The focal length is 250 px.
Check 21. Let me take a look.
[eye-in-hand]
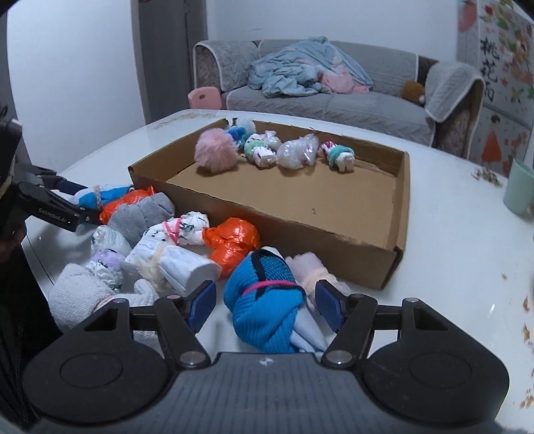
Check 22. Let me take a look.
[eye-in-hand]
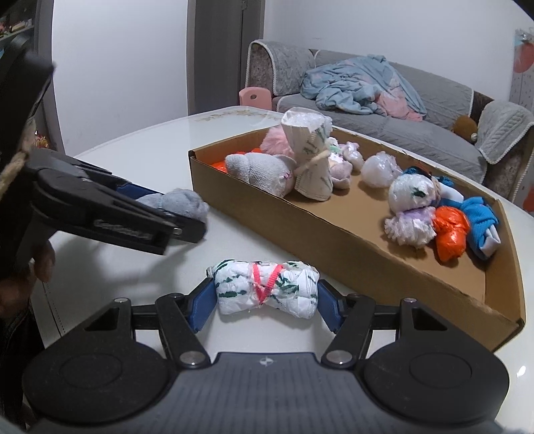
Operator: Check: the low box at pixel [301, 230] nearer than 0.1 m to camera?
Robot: nope
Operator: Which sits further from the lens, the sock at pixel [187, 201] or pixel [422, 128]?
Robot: Pixel [422, 128], by depth.
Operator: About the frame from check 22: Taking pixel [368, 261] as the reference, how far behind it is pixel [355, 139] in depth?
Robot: Around 0.187 m deeper.
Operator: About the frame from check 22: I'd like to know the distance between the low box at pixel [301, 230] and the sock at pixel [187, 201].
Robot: That's roughly 0.094 m.
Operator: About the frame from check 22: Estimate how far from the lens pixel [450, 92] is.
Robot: The camera is 1.079 m from pixel [450, 92].
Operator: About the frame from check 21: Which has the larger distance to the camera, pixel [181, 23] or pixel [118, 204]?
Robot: It would be pixel [181, 23].
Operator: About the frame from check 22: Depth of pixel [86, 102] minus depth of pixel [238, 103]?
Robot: Close to -1.181 m.
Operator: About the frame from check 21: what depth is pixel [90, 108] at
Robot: Somewhere near 1.028 m.
